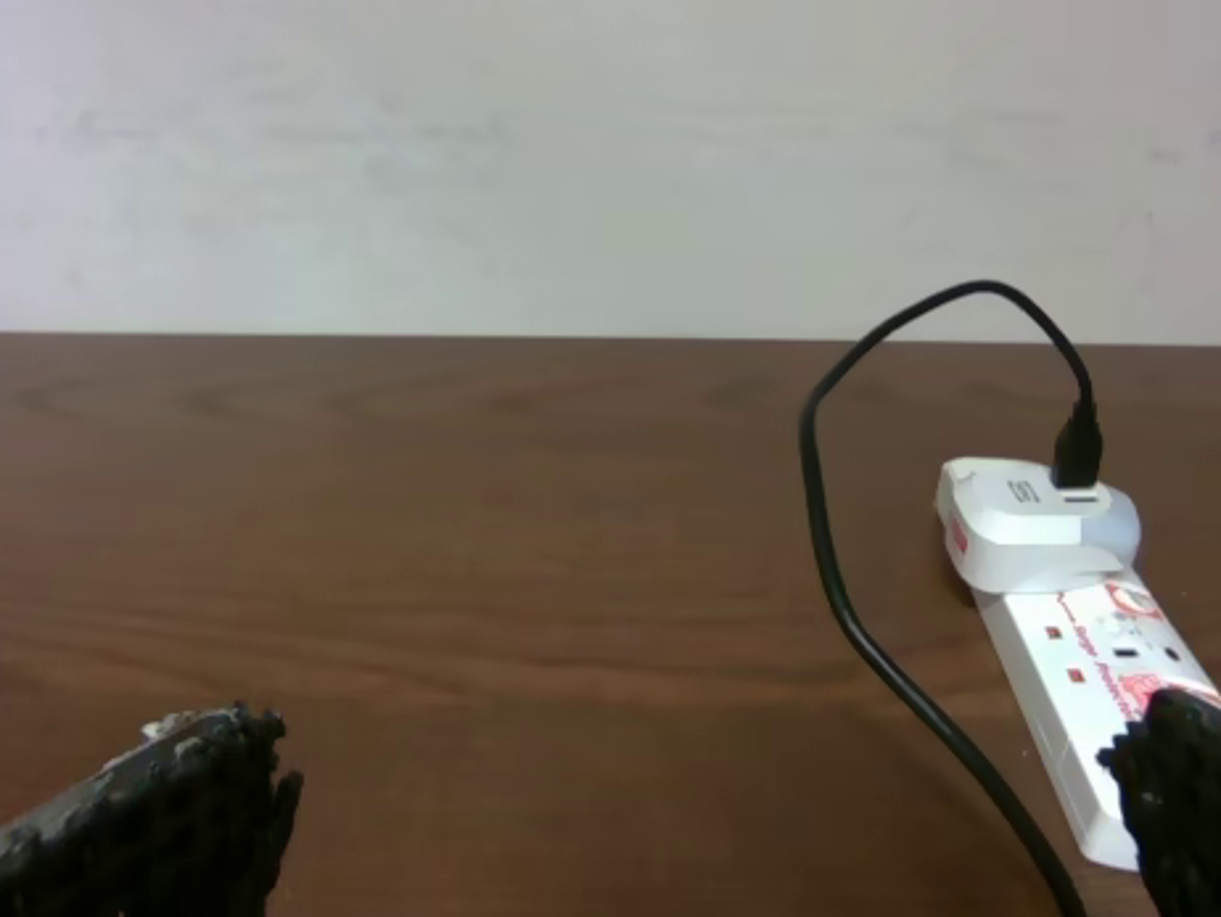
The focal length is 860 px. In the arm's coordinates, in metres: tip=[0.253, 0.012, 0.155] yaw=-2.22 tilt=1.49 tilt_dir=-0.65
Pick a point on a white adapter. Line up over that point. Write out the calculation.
White adapter: pixel (1042, 540)
Spot straight below the gripper: below the image
Error right in the image ≈ 0.137 m
Error up in the image ≈ 0.210 m
Image right, in the arm's axes = (cos(yaw), sin(yaw)) = (cos(-2.22), sin(-2.22)) = (-0.605, -0.797)
Image up, in the arm's axes = (-sin(yaw), cos(yaw)) = (0.797, -0.605)
Move = error right * image right + error up * image up = 0.137 * (-0.605, -0.797) + 0.210 * (0.797, -0.605) = (0.084, -0.236) m
Goal = tip + move = (0.253, 0.012) + (0.084, -0.236) = (0.337, -0.224) m
Distance to move = sqrt(0.084^2 + (-0.236)^2) = 0.251 m
Lined up before moving (within 0.02 m)? 0.251 >= 0.02, so no
